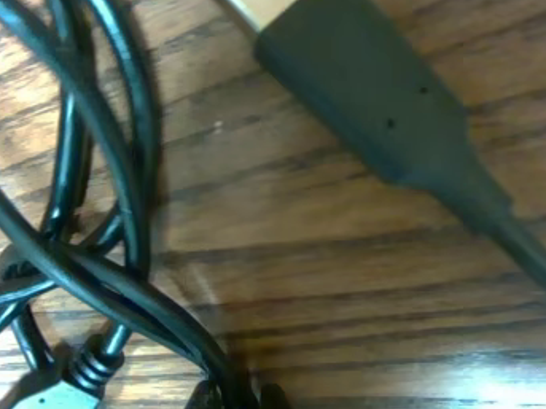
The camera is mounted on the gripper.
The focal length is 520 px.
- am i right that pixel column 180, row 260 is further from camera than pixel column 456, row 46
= Yep
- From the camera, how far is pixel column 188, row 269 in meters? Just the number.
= 0.092
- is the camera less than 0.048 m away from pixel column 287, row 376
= Nope
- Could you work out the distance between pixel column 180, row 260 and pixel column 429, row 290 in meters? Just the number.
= 0.042
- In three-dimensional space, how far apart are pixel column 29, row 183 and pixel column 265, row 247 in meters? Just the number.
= 0.046
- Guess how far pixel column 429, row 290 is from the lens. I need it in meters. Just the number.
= 0.082
